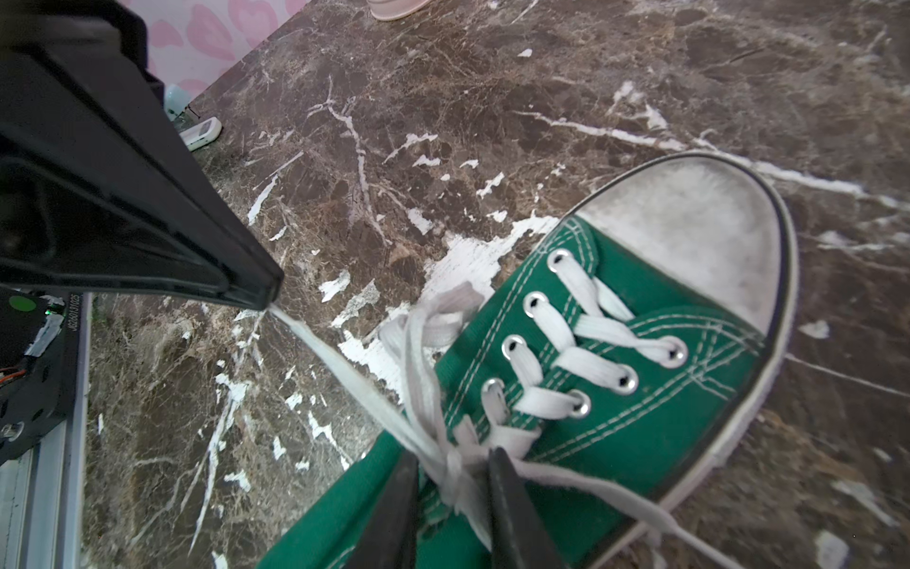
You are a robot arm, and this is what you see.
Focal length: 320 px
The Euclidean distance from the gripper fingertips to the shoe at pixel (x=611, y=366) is 6 centimetres.
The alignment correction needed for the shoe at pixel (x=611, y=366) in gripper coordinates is 5 centimetres right and 2 centimetres up.
